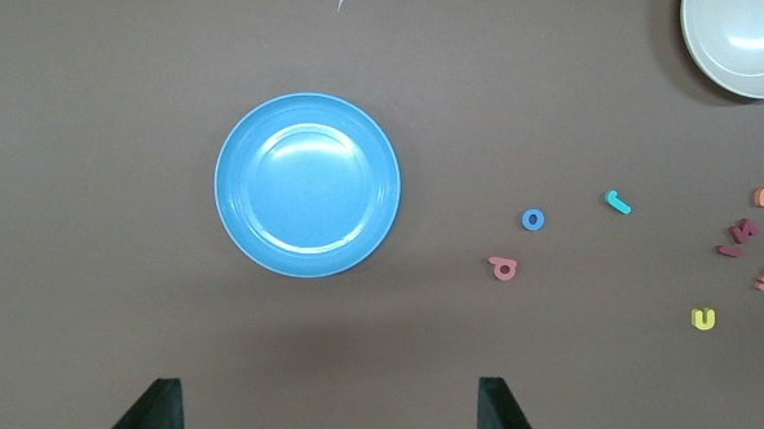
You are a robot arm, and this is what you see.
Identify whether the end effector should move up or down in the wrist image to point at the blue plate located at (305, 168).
up
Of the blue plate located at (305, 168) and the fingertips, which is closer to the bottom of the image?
The fingertips.
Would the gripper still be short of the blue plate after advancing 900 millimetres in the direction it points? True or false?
False.
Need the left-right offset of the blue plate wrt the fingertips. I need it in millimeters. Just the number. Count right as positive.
-54
